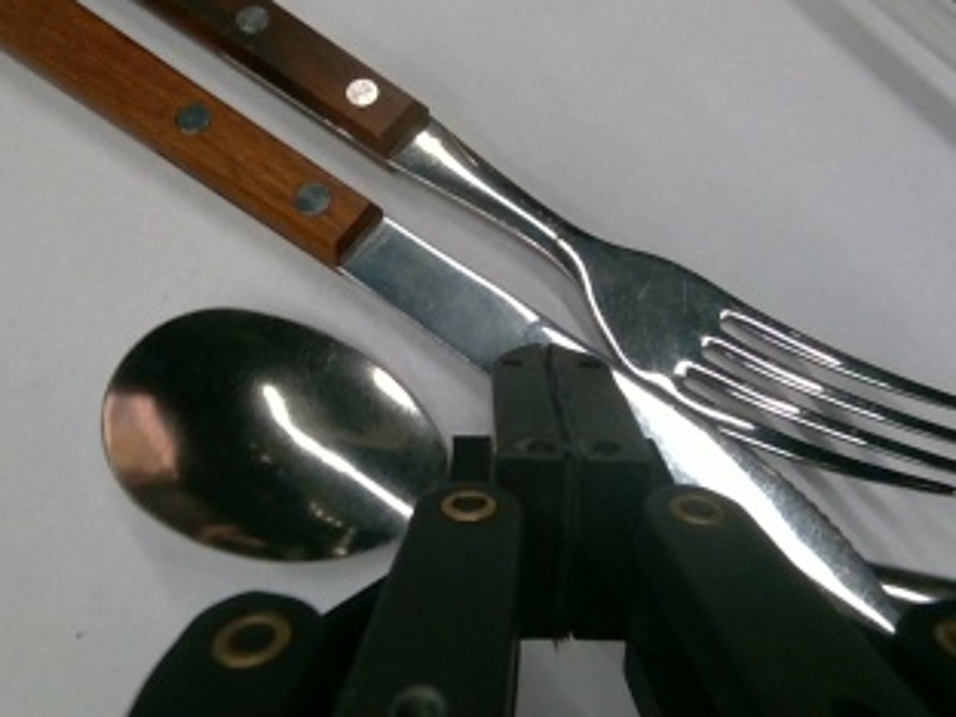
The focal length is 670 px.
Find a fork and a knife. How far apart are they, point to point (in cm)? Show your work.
Fork: pixel (706, 347), depth ≈ 11.4 cm
Knife: pixel (26, 16), depth ≈ 12.1 cm
Gap in the image plane ≈ 13.6 cm
Depth gap = 12.1 - 11.4 = 0.7 cm
Straight-line distance = sqrt(gap in the image plane^2 + depth gap^2) = sqrt(13.6^2 + 0.7^2) = 13.6 cm
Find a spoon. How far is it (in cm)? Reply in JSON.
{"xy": [274, 445], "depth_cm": 10.5}
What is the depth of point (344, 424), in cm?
9.9
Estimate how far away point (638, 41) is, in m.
0.138
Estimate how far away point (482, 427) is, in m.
0.095
